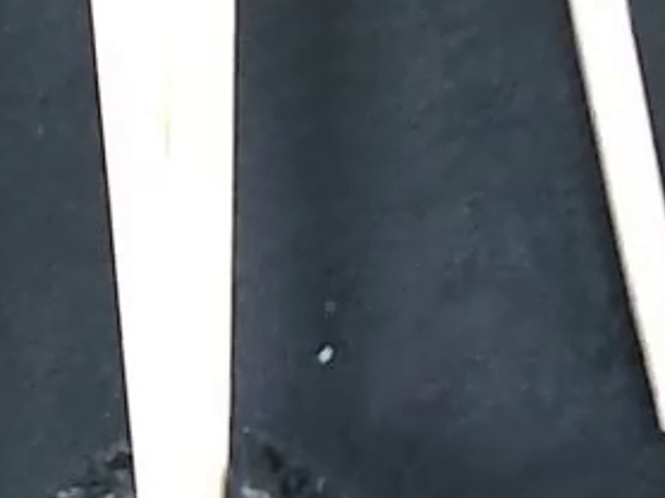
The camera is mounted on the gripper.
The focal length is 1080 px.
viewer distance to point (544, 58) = 14cm
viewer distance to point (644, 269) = 15cm
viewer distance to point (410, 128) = 14cm
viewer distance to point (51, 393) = 14cm
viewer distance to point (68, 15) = 13cm
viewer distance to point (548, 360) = 15cm
